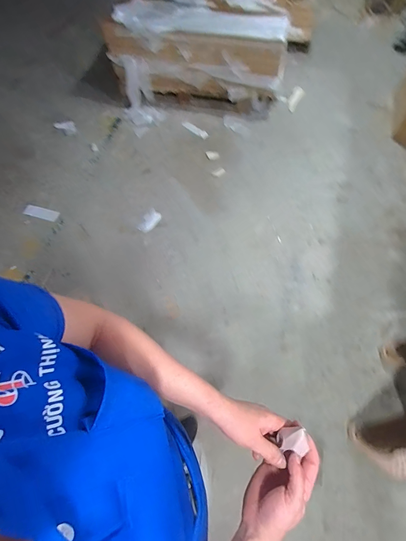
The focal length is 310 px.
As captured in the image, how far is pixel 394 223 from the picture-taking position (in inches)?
66.90

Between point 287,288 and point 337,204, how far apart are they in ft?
2.273

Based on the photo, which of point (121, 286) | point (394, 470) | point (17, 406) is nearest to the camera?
point (17, 406)

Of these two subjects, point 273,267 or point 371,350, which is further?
point 273,267

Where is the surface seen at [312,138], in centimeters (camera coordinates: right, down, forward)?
(70.9, -85.4, 198.9)

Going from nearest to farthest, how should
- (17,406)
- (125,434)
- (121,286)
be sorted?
(17,406), (125,434), (121,286)

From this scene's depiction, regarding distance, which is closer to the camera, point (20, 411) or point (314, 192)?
point (20, 411)

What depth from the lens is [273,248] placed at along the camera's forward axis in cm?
165.2

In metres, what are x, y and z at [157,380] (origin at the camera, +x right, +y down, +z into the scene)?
(-0.060, 0.145, 0.403)

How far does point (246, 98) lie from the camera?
83.15 inches

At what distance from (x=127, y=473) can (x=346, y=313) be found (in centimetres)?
144.9

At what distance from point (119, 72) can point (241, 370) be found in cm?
219.6

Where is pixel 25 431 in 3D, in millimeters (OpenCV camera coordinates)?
(-110, 100, 190)

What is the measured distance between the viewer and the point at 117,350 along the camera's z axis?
0.383 metres

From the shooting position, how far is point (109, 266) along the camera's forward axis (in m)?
1.586

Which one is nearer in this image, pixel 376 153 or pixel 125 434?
pixel 125 434

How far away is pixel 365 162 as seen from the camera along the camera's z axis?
1922mm

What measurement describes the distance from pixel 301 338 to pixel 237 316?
303 millimetres

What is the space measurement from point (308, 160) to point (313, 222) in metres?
0.443

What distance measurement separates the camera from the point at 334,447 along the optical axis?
3.905ft

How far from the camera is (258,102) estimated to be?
2.130 m

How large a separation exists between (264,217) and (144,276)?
2.459ft

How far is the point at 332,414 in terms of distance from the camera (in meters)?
1.251
